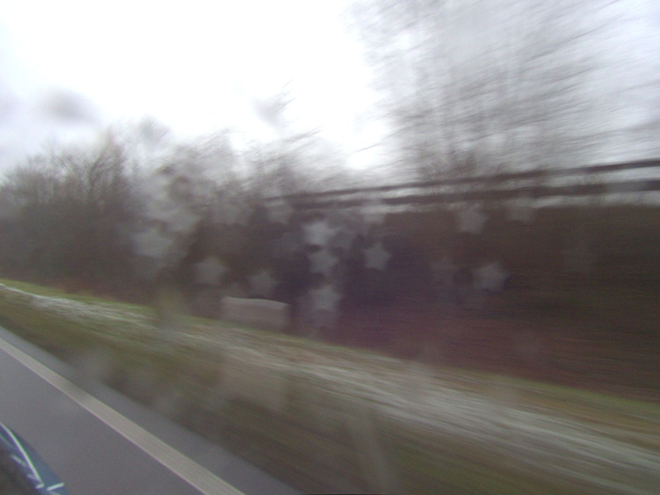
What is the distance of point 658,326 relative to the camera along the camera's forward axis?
6.26 m

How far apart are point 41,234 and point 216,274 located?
22.3 meters

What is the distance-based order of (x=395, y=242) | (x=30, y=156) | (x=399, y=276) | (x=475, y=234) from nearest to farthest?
(x=475, y=234)
(x=399, y=276)
(x=395, y=242)
(x=30, y=156)

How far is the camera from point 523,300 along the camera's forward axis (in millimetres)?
7970

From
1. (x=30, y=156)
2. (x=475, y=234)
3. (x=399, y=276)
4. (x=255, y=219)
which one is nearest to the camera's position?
(x=475, y=234)

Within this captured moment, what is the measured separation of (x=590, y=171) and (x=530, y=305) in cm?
263

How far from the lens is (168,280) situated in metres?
18.2

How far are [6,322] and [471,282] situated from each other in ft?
34.4

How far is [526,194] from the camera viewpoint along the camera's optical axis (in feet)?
24.3

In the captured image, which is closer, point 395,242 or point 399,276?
point 399,276

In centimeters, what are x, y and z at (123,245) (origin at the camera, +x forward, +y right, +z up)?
(2145, -1045, 8)

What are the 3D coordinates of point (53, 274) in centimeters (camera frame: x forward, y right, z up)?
(2849, -1847, -176)

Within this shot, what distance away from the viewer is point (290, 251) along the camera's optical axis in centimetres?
1180

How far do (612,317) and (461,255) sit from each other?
287cm

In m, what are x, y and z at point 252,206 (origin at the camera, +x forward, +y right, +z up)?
(13.18, -2.46, 1.28)

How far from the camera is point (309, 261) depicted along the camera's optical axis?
11354mm

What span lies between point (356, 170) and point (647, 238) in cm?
625

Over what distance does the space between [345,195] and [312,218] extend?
4.01ft

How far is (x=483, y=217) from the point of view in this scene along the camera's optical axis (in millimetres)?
8008

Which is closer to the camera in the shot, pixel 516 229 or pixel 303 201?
pixel 516 229

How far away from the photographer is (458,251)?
8428mm

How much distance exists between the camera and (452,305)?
8789mm

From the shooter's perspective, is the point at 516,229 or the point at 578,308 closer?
the point at 578,308
